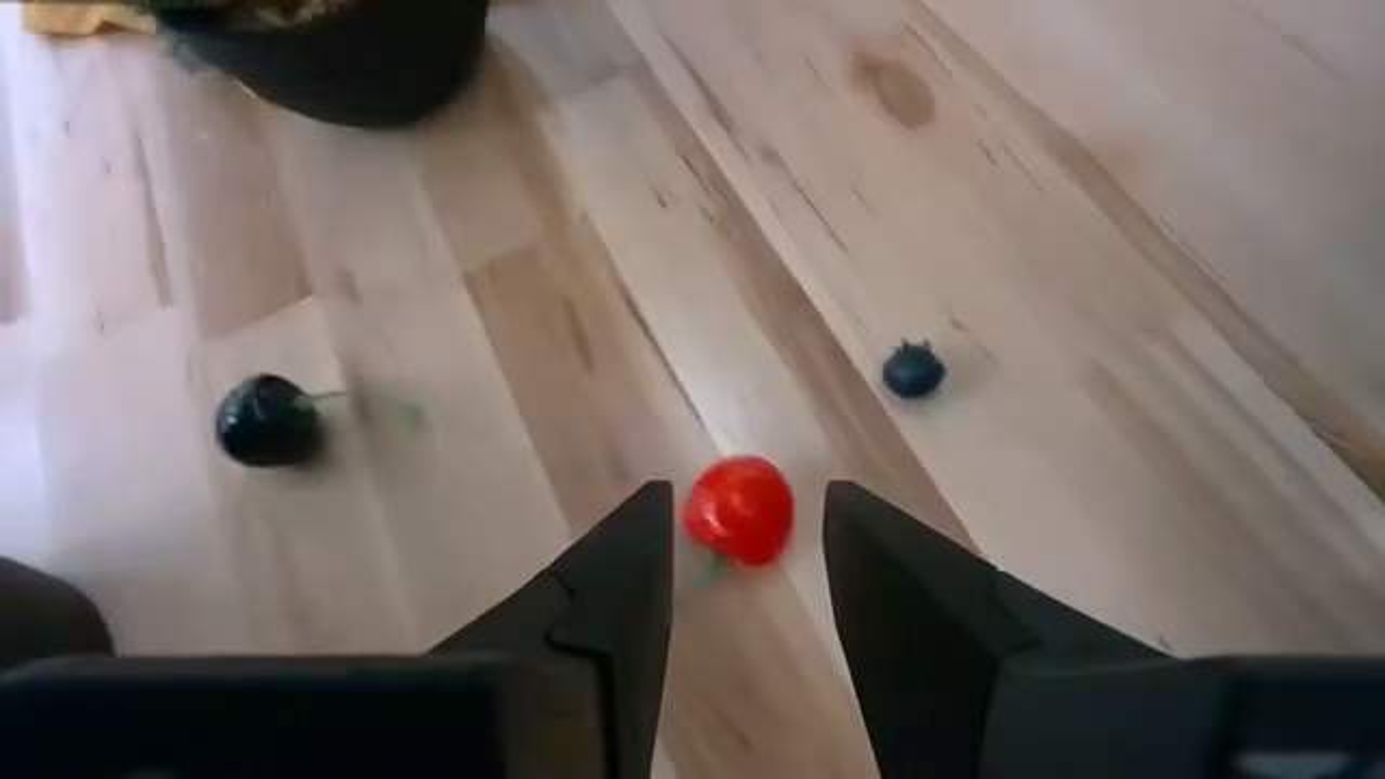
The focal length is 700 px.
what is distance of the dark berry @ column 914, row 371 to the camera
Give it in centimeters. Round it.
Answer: 18 cm
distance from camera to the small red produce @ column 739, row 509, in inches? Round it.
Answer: 6 in
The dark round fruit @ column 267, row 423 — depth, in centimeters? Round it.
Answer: 19 cm
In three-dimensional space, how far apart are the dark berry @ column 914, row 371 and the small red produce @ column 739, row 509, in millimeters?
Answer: 59 mm
